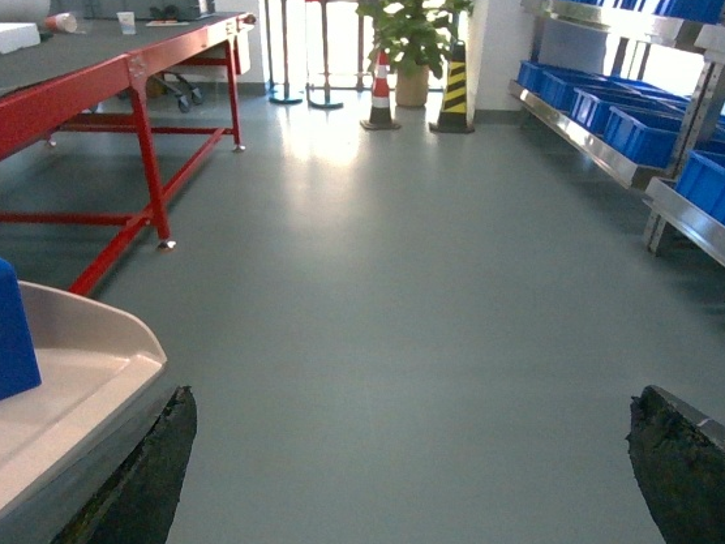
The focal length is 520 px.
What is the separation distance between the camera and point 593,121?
268.2cm

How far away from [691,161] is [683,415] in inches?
85.26

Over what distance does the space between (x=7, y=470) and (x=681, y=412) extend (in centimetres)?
28.7

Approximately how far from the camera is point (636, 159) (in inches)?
88.89

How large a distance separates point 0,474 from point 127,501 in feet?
0.762

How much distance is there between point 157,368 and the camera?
0.328m

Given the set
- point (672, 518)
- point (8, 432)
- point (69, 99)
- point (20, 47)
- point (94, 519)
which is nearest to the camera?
point (94, 519)

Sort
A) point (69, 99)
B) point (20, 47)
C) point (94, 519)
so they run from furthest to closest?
point (20, 47)
point (69, 99)
point (94, 519)

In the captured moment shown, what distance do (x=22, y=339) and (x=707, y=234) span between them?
201.6cm

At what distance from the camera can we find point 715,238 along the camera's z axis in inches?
68.45

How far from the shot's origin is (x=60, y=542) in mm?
63

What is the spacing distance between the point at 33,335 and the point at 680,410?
0.379m

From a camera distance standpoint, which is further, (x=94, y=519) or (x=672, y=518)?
(x=672, y=518)

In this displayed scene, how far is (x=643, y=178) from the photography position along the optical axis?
88.25 inches

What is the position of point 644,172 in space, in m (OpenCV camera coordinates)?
(1.200, -0.421, 2.230)

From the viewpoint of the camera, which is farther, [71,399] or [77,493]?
[71,399]

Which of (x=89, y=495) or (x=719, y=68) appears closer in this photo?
(x=89, y=495)

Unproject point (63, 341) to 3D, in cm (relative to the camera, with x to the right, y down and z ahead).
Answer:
(-20.1, 4.7, 34.6)

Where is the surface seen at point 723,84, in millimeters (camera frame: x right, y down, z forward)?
(1318, -688, 1925)

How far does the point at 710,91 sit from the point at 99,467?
2.411 m

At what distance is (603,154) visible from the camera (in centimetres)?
249.2

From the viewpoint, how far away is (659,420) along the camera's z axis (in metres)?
0.087

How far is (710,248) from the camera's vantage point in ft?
5.765
